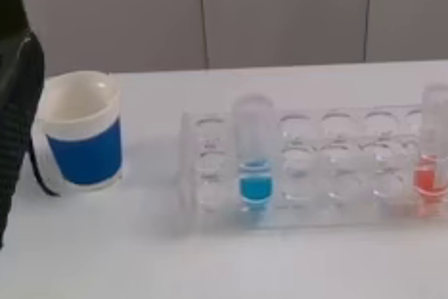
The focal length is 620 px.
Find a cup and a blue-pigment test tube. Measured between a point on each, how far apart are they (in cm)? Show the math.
Cup: at (81, 98), depth ≈ 56.7 cm
Blue-pigment test tube: at (255, 125), depth ≈ 48.8 cm
Offset in the image plane ≈ 15.6 cm
Depth offset = 56.7 − 48.8 = 7.9 cm
Distance = √(offset in the image plane² + depth offset²) = √(15.6² + 7.9²) = 17.5 cm
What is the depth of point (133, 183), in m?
0.58
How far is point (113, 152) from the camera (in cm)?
56.7
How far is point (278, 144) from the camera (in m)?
0.52
